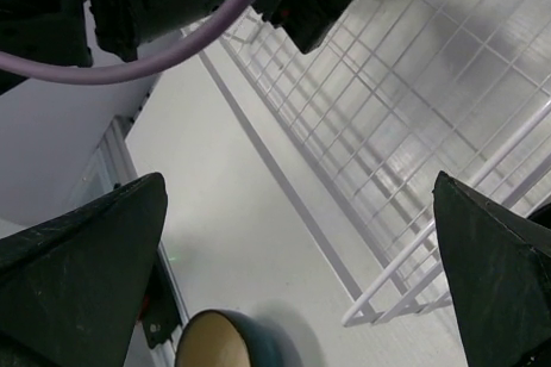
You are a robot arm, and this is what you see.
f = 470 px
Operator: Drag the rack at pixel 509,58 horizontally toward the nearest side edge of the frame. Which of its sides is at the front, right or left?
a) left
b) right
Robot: b
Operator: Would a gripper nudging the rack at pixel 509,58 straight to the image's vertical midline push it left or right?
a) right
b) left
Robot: b
